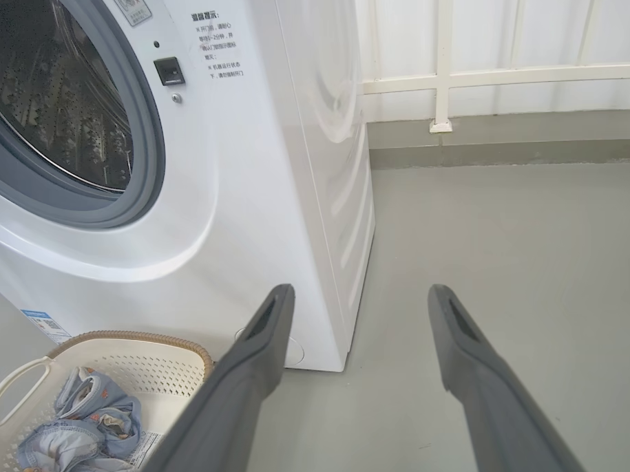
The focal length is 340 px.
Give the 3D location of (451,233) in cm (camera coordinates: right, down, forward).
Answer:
(31.6, -0.5, 77.5)

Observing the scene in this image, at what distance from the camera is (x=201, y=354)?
459 mm

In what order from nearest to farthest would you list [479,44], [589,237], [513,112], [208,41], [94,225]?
1. [208,41]
2. [94,225]
3. [589,237]
4. [479,44]
5. [513,112]

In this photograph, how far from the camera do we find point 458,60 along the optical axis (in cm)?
99.3

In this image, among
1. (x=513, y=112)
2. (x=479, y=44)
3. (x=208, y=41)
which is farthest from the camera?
(x=513, y=112)

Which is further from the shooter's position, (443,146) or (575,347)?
(443,146)

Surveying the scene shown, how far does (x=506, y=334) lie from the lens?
1.751ft

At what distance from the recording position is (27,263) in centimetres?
52.0

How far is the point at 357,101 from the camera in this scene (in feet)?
1.879

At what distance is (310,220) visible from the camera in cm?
36.3

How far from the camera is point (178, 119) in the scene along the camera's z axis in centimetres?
32.9

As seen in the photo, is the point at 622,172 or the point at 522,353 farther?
the point at 622,172

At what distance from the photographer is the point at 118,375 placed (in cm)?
57.4

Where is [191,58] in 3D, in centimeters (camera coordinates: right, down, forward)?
(-9.5, -13.6, 27.1)

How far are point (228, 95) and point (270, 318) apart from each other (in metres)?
0.243

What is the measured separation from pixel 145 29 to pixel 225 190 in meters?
0.145

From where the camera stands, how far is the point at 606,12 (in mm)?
806

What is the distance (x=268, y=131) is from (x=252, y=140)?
0.019 meters

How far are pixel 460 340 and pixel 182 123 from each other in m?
0.323

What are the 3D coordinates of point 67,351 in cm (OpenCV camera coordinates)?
(-36.7, 17.2, 53.1)

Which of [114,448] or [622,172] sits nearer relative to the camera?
[114,448]

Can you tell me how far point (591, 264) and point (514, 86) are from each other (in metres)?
0.737

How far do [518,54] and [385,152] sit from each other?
0.474m
